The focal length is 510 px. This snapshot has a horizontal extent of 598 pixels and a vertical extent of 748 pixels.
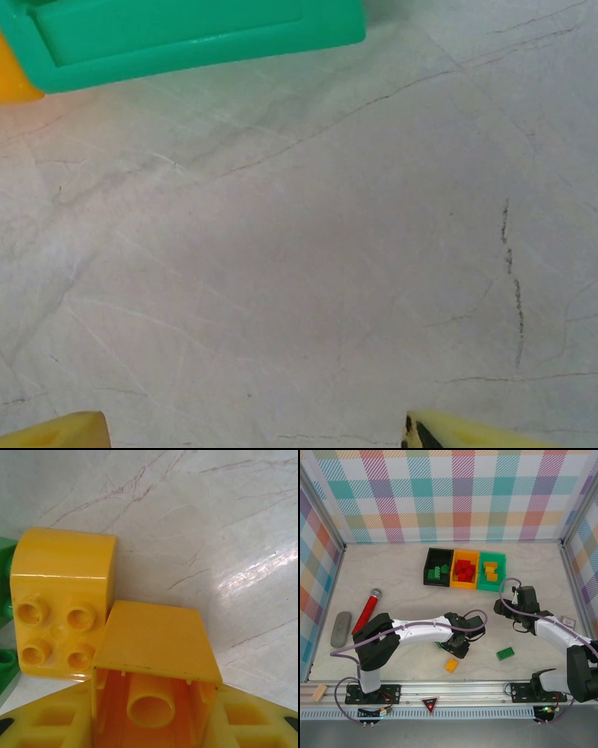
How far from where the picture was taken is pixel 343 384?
154 millimetres

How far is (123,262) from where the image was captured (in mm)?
190

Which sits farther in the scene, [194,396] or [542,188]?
[194,396]

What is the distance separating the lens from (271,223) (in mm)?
172

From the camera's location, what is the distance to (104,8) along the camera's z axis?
157 millimetres

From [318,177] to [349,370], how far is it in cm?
6.2

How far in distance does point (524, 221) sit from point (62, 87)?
15.8 cm

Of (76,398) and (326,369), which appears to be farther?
(76,398)

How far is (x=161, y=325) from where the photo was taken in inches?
7.05

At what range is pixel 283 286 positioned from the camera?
0.545 feet

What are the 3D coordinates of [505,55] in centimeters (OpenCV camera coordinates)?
(6.0, -4.9, 15.7)

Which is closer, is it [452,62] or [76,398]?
[452,62]

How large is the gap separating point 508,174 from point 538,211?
0.013 metres

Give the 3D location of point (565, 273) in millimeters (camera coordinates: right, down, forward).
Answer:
(69, 13, 140)

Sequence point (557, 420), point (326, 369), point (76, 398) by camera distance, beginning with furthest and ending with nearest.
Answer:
point (76, 398) > point (326, 369) > point (557, 420)

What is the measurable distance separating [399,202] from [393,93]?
1.40 inches

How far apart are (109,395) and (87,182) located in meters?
0.086

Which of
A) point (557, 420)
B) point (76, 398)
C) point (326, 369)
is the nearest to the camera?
point (557, 420)

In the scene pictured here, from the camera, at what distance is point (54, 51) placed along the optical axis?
0.168 m

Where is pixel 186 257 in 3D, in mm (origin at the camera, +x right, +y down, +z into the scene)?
(-40, 12, 181)

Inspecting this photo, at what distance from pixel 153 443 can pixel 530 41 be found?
0.573 feet

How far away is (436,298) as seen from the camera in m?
0.150

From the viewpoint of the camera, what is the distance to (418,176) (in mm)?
158
